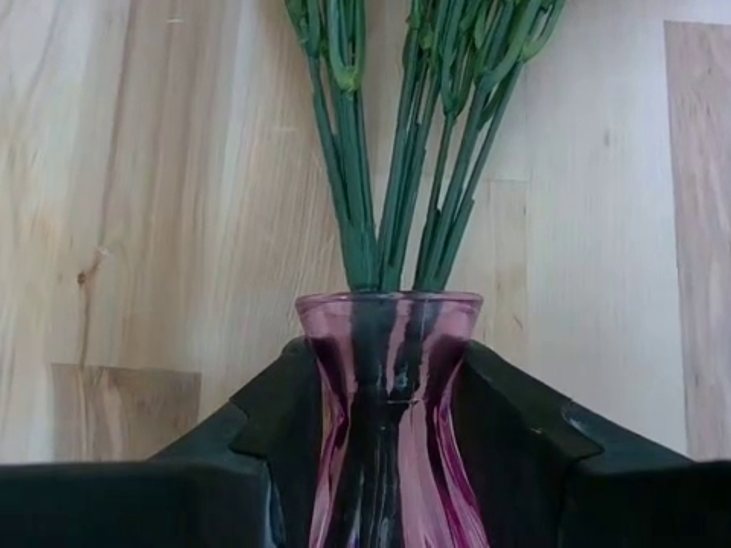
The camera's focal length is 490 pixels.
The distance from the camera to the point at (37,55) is 0.142 m.
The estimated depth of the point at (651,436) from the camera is 0.135 m.
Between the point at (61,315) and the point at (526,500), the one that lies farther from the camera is the point at (61,315).
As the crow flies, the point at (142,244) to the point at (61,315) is 0.029 m.
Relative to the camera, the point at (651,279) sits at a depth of 0.143 m.
